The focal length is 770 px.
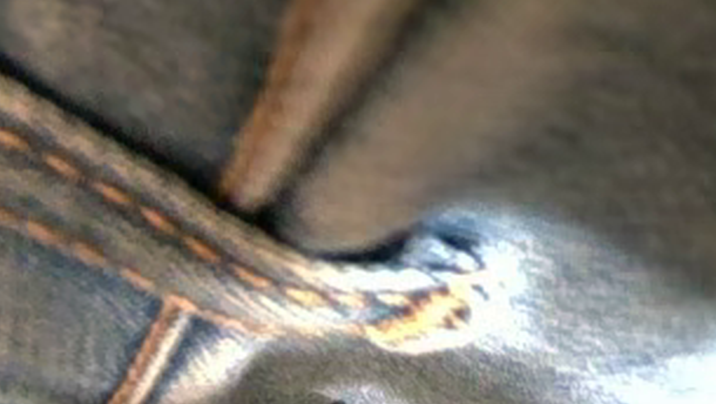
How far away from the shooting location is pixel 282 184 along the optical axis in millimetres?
74

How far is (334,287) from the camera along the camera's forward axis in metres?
0.078

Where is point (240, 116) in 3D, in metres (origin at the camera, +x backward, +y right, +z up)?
(-0.070, -0.010, 0.008)

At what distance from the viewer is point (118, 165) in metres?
0.072

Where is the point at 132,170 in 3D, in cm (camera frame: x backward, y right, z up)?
(-7.2, -2.0, 0.3)

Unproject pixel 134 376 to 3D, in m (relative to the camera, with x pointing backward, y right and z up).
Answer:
(-0.087, -0.023, -0.019)

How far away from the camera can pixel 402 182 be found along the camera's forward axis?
0.234 feet

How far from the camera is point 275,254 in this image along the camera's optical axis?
0.250 ft

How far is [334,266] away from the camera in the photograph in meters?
0.077

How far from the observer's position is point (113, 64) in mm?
68

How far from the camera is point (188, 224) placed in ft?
0.246

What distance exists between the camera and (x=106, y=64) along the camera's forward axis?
0.068 meters
